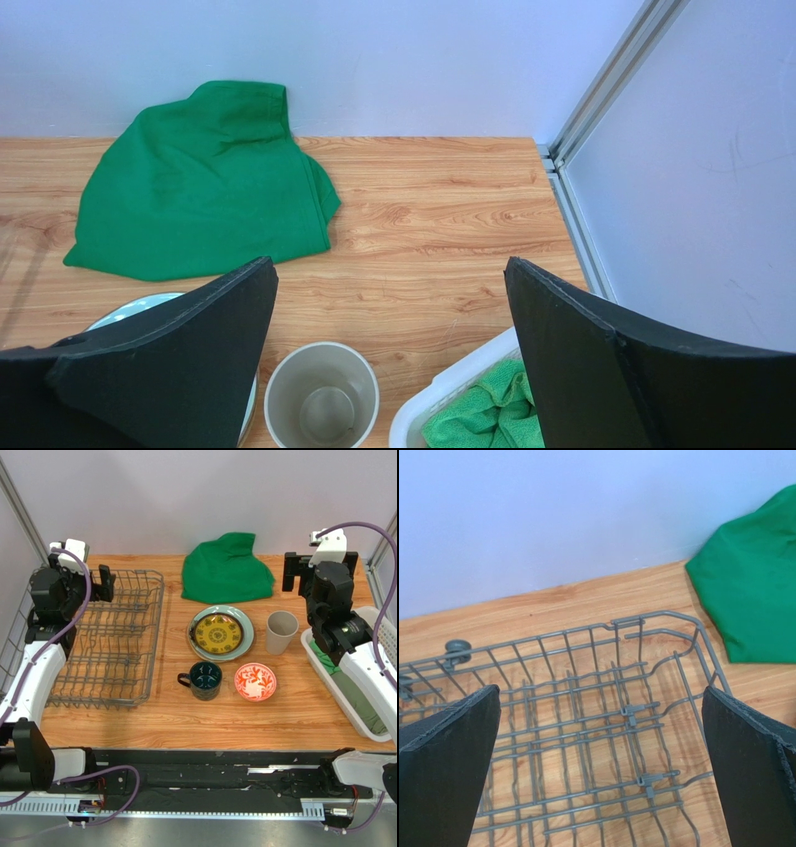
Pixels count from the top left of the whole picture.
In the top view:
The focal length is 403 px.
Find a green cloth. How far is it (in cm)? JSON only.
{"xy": [197, 196], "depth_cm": 49.8}
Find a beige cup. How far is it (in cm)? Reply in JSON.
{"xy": [323, 403], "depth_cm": 42.2}
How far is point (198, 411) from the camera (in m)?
0.092
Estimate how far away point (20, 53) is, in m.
0.450
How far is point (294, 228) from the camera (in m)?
0.498
